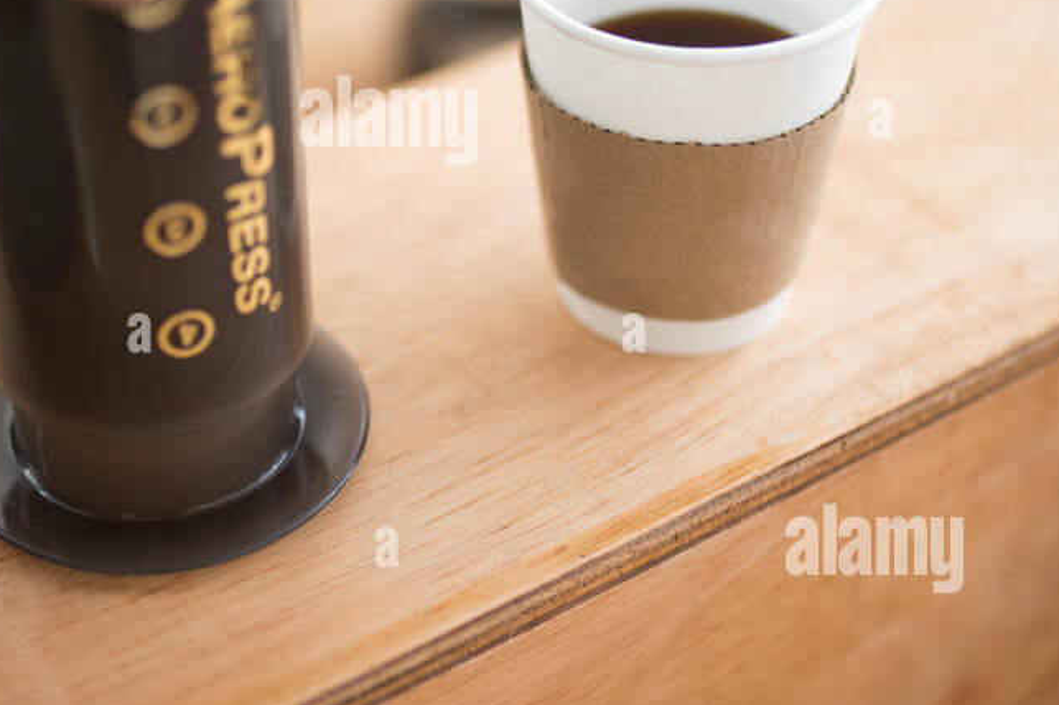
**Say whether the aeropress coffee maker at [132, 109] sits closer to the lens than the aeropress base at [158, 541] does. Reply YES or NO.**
YES.

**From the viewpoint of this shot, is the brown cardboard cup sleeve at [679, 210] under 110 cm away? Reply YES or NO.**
YES.

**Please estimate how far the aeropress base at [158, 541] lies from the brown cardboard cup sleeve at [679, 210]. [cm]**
Straight line: 12.2 cm.

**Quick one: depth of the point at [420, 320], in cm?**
Roughly 49.7 cm.

